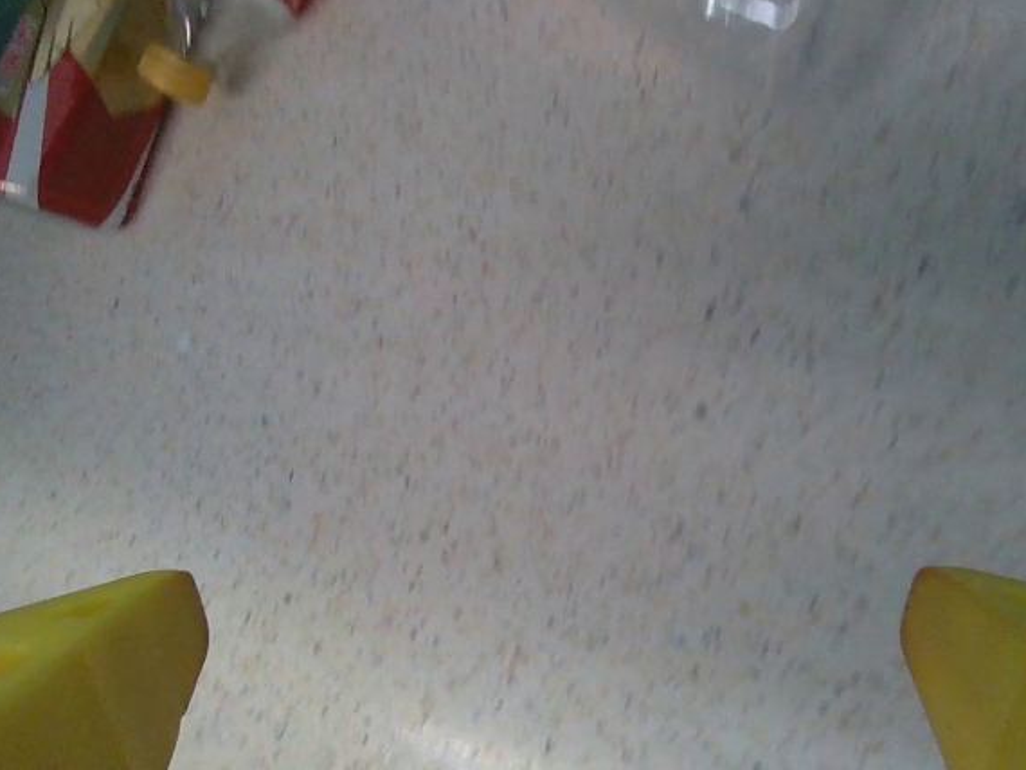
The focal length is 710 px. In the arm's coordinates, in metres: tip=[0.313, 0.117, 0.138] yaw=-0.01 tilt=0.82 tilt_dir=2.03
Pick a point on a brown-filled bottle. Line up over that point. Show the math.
Brown-filled bottle: pixel (62, 105)
Where the gripper would land: (743, 562)
Error right in the picture ≈ -0.288 m
Error up in the picture ≈ 0.202 m
Picture right, in the arm's axes = (cos(yaw), sin(yaw)) = (cos(-0.01), sin(-0.01)) = (1.000, -0.010)
Picture up, in the arm's axes = (-sin(yaw), cos(yaw)) = (0.010, 1.000)
Move = error right × picture right + error up × picture up = -0.288 × (1.000, -0.010) + 0.202 × (0.010, 1.000) = (-0.286, 0.205) m
Target = tip + move = (0.313, 0.117) + (-0.286, 0.205) = (0.027, 0.322) m
Length of the move = √((-0.286)² + 0.205²) = 0.352 m
Lined up before the move (within 0.02 m)? 0.352 ≥ 0.02, so no
